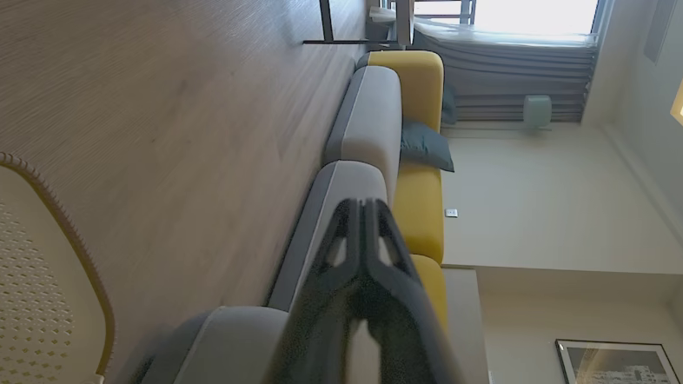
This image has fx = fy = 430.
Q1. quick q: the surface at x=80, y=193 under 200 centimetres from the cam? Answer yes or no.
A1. Yes

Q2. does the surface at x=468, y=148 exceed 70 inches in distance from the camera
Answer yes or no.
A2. Yes

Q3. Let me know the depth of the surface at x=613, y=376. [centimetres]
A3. Approximately 222.8 centimetres

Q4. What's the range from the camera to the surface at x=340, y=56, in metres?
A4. Approximately 2.422 metres

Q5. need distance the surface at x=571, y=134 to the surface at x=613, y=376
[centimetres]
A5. Approximately 206.4 centimetres

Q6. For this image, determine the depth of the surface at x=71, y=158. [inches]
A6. Approximately 25.3 inches

